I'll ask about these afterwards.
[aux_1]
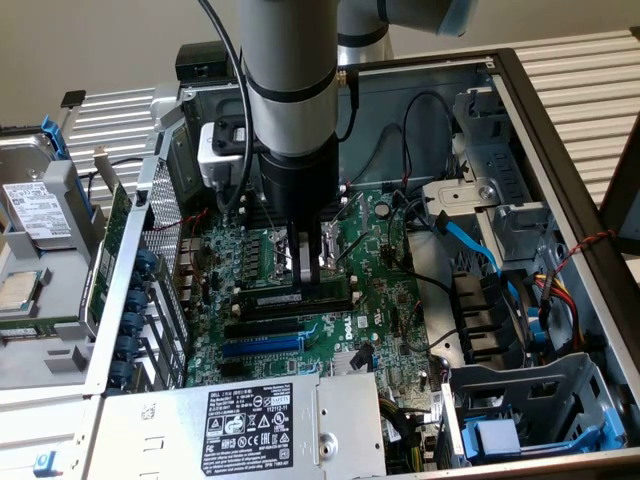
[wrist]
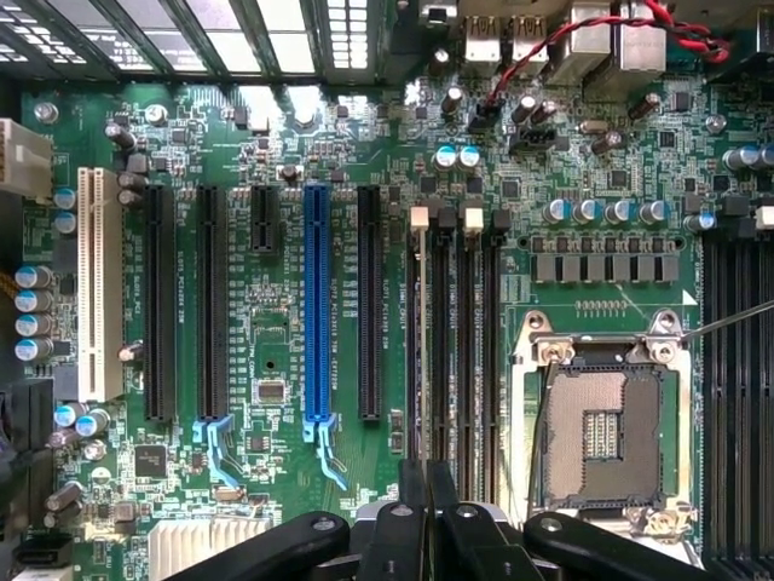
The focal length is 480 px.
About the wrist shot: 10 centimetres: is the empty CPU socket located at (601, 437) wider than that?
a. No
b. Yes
a
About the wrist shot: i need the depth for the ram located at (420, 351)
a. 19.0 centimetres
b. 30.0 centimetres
a
